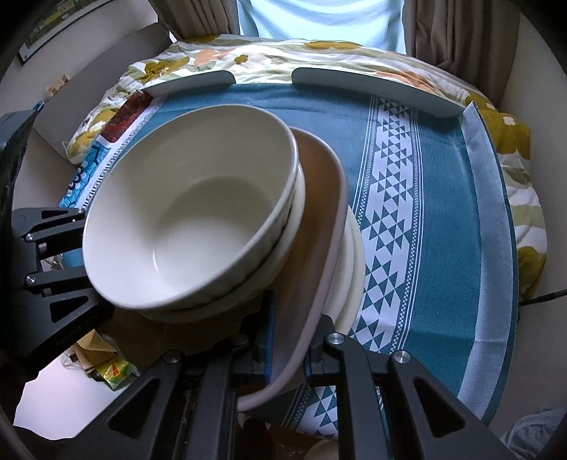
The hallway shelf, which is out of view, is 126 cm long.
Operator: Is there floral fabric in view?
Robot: Yes, behind the tray.
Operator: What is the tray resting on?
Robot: A floral-patterned fabric.
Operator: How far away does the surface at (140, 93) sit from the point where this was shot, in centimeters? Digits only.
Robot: 33.7
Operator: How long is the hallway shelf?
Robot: The hallway shelf is 126 cm long.
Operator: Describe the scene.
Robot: A black gripper reaches over a tray lined with blue patterned cloth, where pale bowls and other dishes are gathered close to the camera. Behind the tray is a floral fabric, with grey curtains and a bright window at the top. Some colourful packaging and other clutter can be seen at the left.
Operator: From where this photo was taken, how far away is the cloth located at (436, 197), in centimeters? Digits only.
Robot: 18.3
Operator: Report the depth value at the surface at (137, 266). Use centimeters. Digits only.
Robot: 10.5
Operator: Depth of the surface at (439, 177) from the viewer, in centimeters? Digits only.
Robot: 19.2
